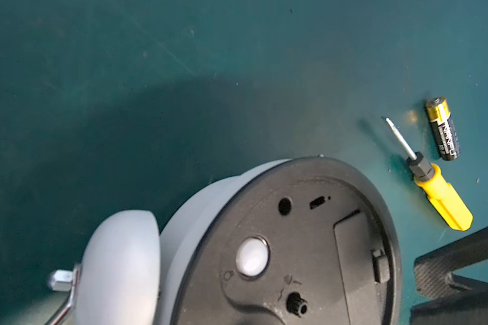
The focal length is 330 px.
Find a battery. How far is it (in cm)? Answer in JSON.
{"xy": [437, 107], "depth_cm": 24.4}
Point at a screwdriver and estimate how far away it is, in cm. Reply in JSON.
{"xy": [427, 175], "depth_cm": 23.8}
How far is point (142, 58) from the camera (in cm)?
13.3
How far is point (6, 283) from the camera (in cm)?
11.4
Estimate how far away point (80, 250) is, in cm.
12.6
